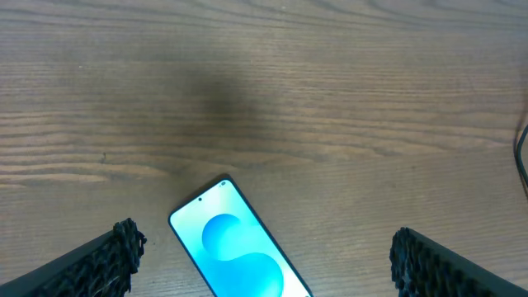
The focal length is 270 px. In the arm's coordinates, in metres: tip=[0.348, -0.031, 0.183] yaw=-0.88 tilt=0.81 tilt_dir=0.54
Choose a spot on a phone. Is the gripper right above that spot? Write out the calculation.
Phone: pixel (241, 261)
Where the gripper would land: (235, 244)
Gap right in the image ~ 0.006 m
Gap up in the image ~ -0.015 m
Image right, in the arm's axes = (cos(yaw), sin(yaw)) = (cos(-0.88), sin(-0.88)) = (0.637, -0.771)
Image up, in the arm's axes = (-sin(yaw), cos(yaw)) = (0.771, 0.637)
Move = gap right * image right + gap up * image up = 0.006 * (0.637, -0.771) + (-0.015) * (0.771, 0.637) = (-0.008, -0.014) m
Goal = tip + move = (0.348, -0.031) + (-0.008, -0.014) = (0.340, -0.045) m
Distance to move = sqrt((-0.008)**2 + (-0.014)**2) = 0.016 m
Lined up (within 0.02 m)? 0.016 < 0.02, so yes
